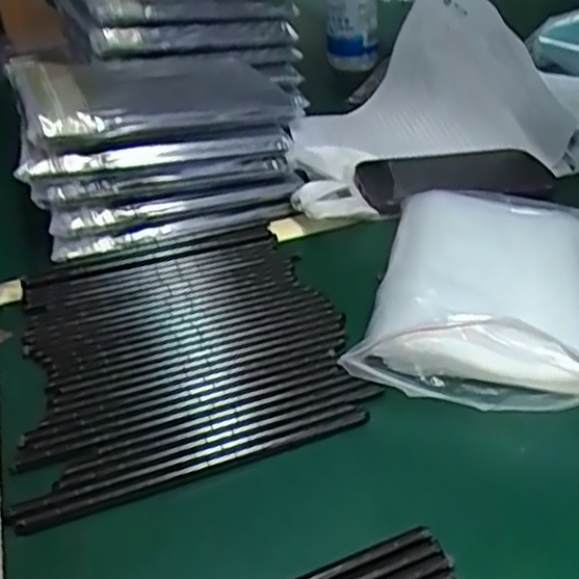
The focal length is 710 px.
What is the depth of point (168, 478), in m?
0.357
